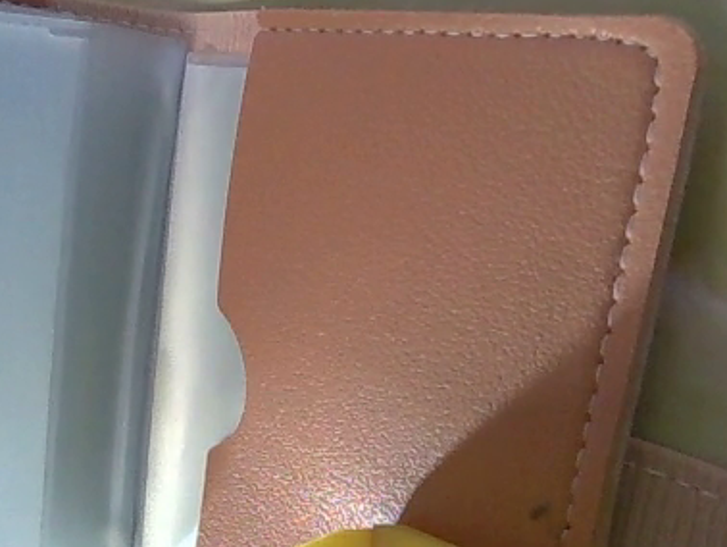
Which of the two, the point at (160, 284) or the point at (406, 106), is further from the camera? the point at (160, 284)
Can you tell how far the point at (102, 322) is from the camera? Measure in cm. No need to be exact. ~11 centimetres
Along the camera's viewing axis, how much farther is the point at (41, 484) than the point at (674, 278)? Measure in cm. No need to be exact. ~3 centimetres
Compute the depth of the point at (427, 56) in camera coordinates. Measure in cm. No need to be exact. ~8 centimetres
